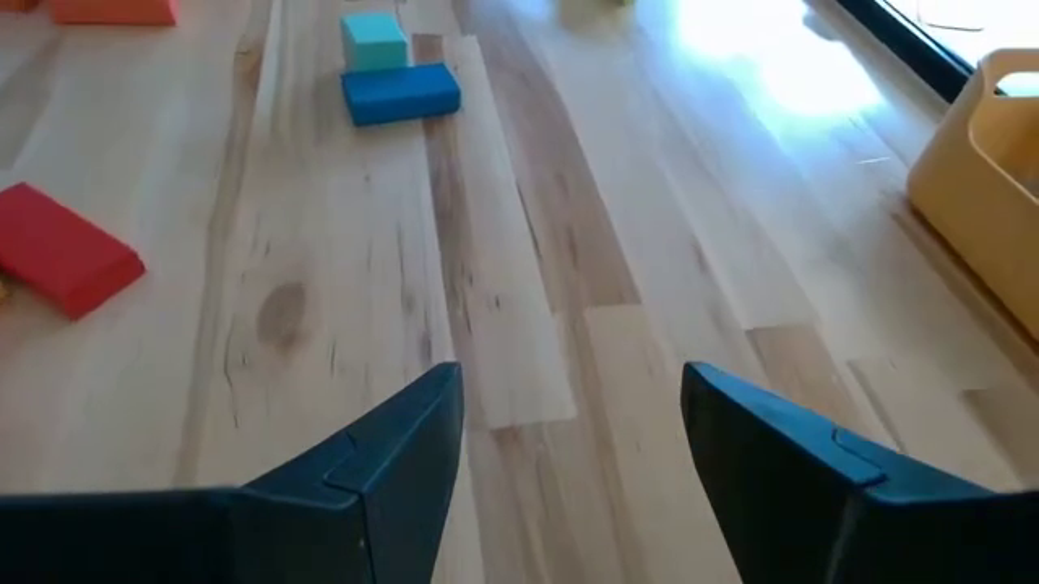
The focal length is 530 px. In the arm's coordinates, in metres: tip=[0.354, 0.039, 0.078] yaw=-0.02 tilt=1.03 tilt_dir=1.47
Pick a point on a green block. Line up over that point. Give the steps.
Green block: pixel (374, 34)
Going straight down, the gripper lands at: (526, 512)
Gap right in the image ≈ -0.090 m
Gap up in the image ≈ 0.235 m
Image right, in the arm's axes = (cos(yaw), sin(yaw)) = (cos(-0.02), sin(-0.02)) = (1.000, -0.020)
Image up, in the arm's axes = (-sin(yaw), cos(yaw)) = (0.020, 1.000)
Move = gap right × image right + gap up × image up = -0.090 × (1.000, -0.020) + 0.235 × (0.020, 1.000) = (-0.085, 0.237) m
Target = tip + move = (0.354, 0.039) + (-0.085, 0.237) = (0.269, 0.276) m
Distance to move = √((-0.085)² + 0.237²) = 0.252 m
Lined up already (within 0.02 m)? 0.252 ≥ 0.02, so no
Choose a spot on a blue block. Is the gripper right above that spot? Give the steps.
Blue block: pixel (413, 91)
Going straight down, the gripper lands at: (526, 512)
Gap right in the image ≈ -0.066 m
Gap up in the image ≈ 0.211 m
Image right, in the arm's axes = (cos(yaw), sin(yaw)) = (cos(-0.02), sin(-0.02)) = (1.000, -0.020)
Image up, in the arm's axes = (-sin(yaw), cos(yaw)) = (0.020, 1.000)
Move = gap right × image right + gap up × image up = -0.066 × (1.000, -0.020) + 0.211 × (0.020, 1.000) = (-0.062, 0.212) m
Target = tip + move = (0.354, 0.039) + (-0.062, 0.212) = (0.292, 0.251) m
Distance to move = √((-0.062)² + 0.212²) = 0.221 m
Lined up (within 0.02 m)? 0.221 ≥ 0.02, so no
